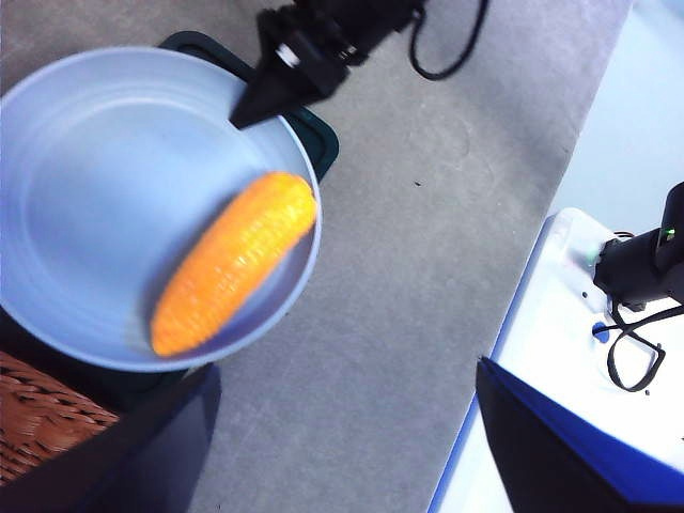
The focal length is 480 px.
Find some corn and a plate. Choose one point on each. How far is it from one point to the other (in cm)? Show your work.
Corn: at (234, 263), depth ≈ 29.7 cm
Plate: at (97, 191), depth ≈ 30.4 cm
Offset across the image ≈ 9.7 cm
Depth offset = 30.4 − 29.7 = 0.7 cm
Total distance = √(offset across the image² + depth offset²) = √(9.7² + 0.7²) = 9.7 cm
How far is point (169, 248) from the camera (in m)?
0.316
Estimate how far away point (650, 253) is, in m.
0.422
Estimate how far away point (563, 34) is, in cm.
57.4
